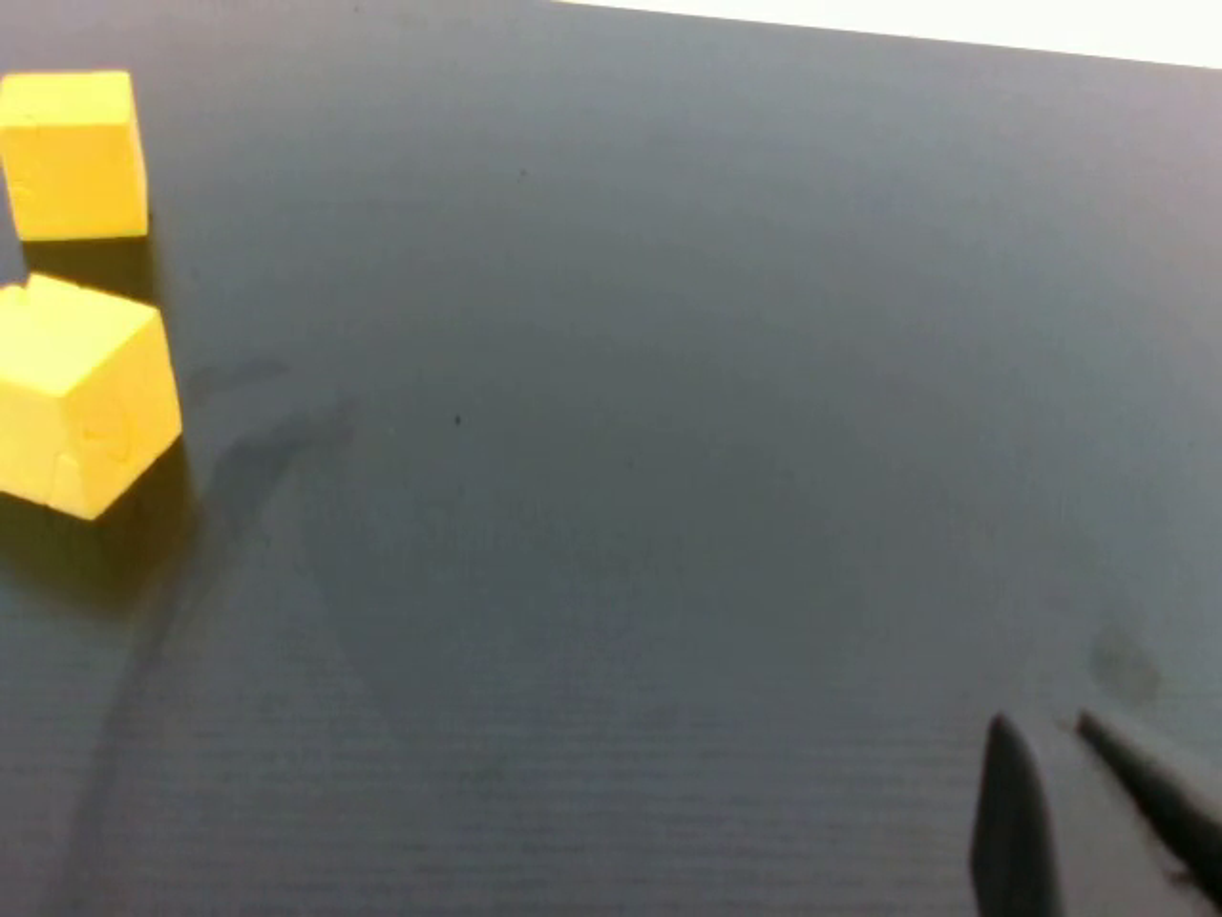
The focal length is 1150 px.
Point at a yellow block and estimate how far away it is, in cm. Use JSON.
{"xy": [52, 444], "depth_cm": 24.2}
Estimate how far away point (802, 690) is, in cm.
23.8
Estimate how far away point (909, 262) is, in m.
0.389
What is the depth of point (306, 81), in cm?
45.0
